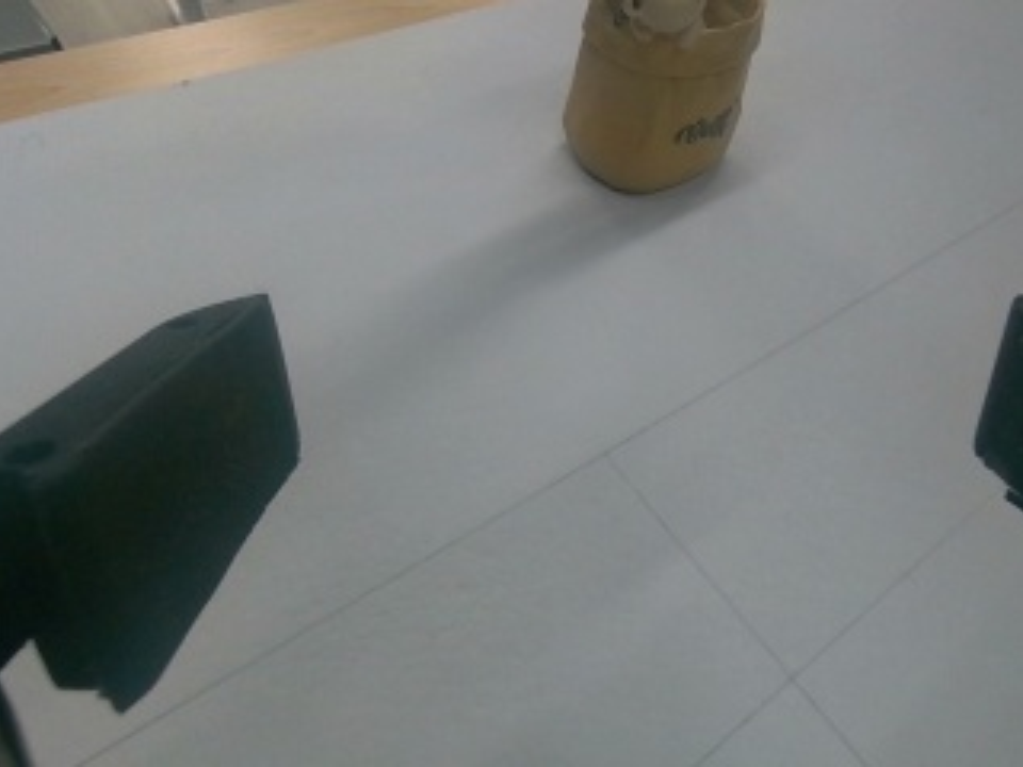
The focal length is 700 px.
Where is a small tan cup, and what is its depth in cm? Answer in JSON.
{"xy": [653, 97], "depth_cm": 29.2}
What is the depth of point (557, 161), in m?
0.344
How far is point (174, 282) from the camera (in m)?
0.273
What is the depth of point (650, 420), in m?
0.256
